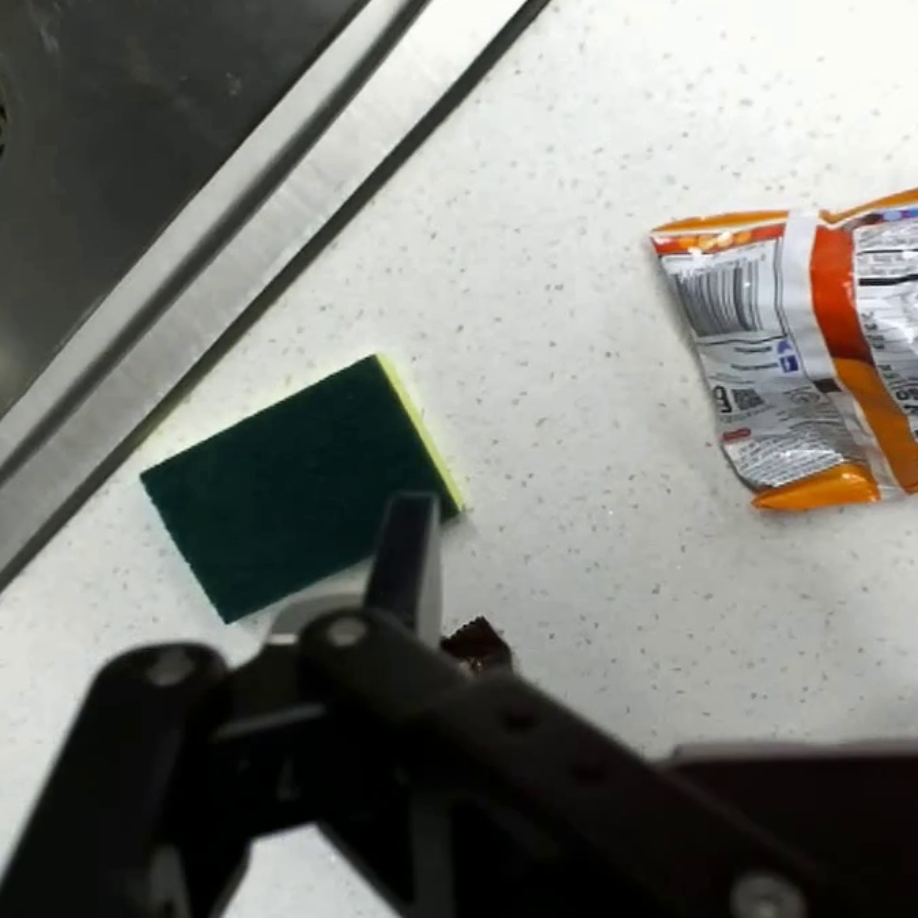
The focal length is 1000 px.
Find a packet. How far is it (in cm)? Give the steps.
Pixel: (828, 301)
Opposite edges: (844, 213), (904, 492)
Span in the image = √((904 − 844)² + (492 − 213)²) = 285 px
Physical span ≈ 10.1 cm
Distance from the camera = focal length × physical span ÷ span in the image = 1000 × 10.1 ÷ 285 = 35.4 cm
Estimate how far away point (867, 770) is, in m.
0.096
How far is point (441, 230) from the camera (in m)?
0.376
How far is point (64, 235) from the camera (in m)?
0.439
